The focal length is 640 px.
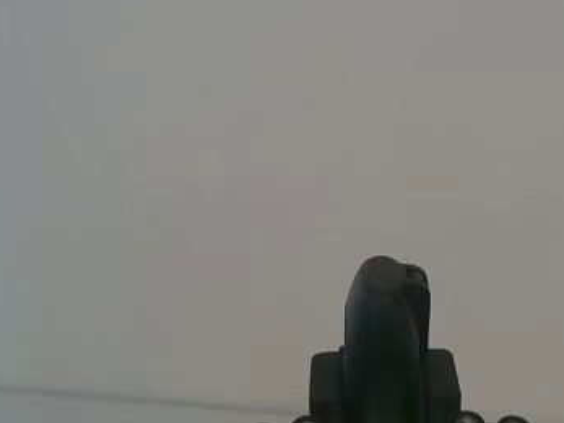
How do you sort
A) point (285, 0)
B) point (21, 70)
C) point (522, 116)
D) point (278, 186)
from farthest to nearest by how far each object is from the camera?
point (21, 70)
point (278, 186)
point (285, 0)
point (522, 116)

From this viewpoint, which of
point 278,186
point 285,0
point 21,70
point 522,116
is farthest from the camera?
point 21,70

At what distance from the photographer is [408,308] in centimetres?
15.2

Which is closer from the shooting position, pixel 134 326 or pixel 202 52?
pixel 202 52

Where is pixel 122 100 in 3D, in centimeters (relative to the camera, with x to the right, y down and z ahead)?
(-13.5, -9.5, 57.8)

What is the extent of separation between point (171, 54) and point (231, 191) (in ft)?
0.399

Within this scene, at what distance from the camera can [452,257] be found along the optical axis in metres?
0.506

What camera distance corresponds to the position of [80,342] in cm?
69.1

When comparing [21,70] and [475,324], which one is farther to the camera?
[21,70]

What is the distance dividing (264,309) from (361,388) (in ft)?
1.453

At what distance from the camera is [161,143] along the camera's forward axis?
1.889ft

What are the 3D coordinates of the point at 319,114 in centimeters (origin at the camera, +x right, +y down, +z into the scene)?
(3.1, -7.6, 51.3)

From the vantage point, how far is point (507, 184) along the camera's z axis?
1.546 ft

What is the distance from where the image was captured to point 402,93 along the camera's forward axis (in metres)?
0.483

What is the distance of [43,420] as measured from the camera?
0.659m

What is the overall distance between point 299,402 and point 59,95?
358 millimetres

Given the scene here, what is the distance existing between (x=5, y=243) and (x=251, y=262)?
0.272 metres

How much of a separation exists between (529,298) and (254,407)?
0.960ft

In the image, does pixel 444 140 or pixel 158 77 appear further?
pixel 158 77

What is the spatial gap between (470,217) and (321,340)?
0.603ft

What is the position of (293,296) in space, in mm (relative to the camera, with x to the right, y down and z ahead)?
(11, 77, 574)

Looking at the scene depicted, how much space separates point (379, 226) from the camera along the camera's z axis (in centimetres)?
52.1

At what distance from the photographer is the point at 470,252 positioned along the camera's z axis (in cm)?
49.8
